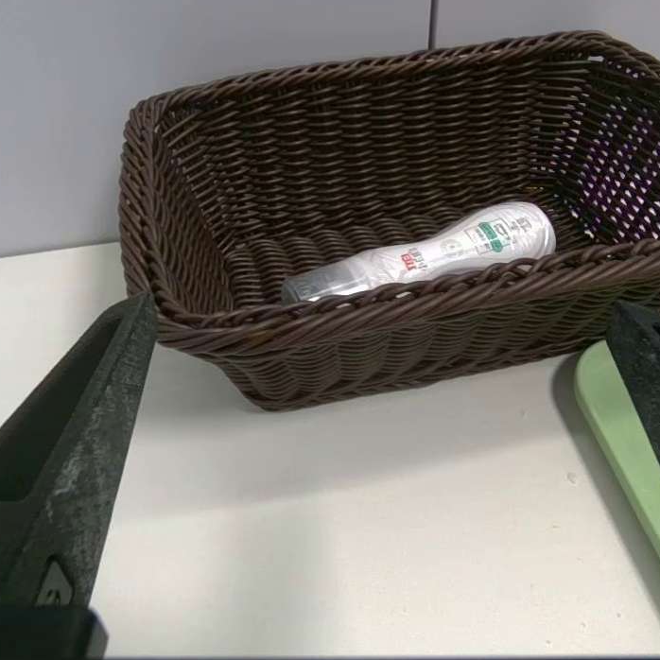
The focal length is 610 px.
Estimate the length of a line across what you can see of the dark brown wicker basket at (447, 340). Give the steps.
Physical size ≈ 19.0 cm
Edges: (436, 50), (493, 369)
Size in the image = √((493 - 436)² + (369 - 50)²) = 324 px
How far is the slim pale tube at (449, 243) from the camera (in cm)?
33.6
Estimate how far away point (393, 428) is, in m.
0.308
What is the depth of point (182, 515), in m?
0.283
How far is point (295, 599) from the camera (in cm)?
25.5
